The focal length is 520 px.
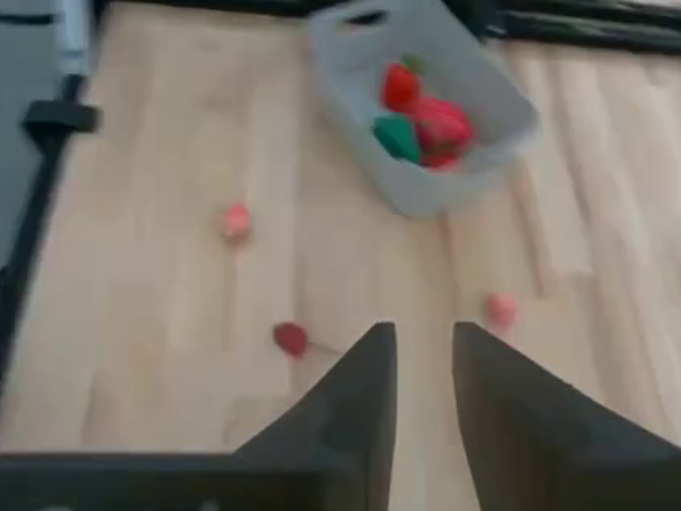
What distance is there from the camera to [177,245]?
1.421 ft

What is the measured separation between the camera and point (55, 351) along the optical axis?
0.386 meters

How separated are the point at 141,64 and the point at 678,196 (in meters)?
0.559

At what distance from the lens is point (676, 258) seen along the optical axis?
1.564 ft

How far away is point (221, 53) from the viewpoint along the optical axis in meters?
0.536

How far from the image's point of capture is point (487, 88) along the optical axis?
0.473 metres

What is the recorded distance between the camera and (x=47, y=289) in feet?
1.335

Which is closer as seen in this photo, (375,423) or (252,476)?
(252,476)

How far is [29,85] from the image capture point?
1.613 feet

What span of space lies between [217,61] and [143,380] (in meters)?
0.320

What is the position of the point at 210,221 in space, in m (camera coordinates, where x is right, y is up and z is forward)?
(-0.108, 0.028, 0.446)

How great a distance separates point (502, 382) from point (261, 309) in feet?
1.147

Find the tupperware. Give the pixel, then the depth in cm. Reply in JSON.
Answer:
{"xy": [425, 103], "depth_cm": 47.5}

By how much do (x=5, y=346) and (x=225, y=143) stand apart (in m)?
0.234

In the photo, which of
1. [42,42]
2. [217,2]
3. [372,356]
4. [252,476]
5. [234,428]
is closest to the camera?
[252,476]

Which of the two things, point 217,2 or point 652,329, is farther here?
point 217,2

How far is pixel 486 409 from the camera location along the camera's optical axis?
8.1cm

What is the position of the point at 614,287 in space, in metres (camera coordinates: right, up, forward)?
(0.250, -0.029, 0.455)
